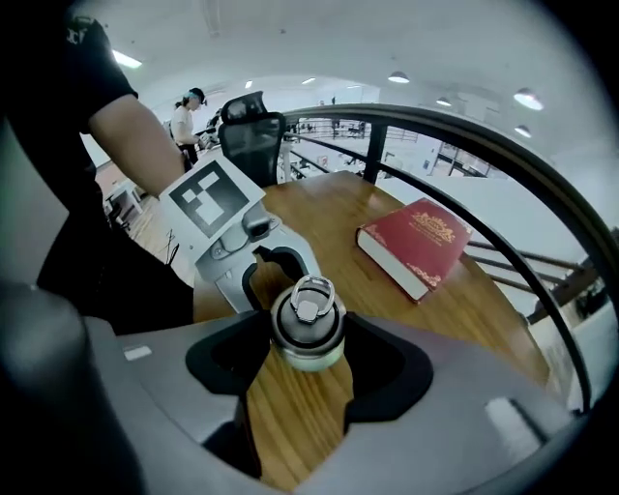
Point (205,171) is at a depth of 10.3 cm.
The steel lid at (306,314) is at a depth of 8.3 cm.
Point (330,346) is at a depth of 7.7 cm.
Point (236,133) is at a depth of 75.4 cm.
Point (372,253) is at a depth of 26.8 cm.
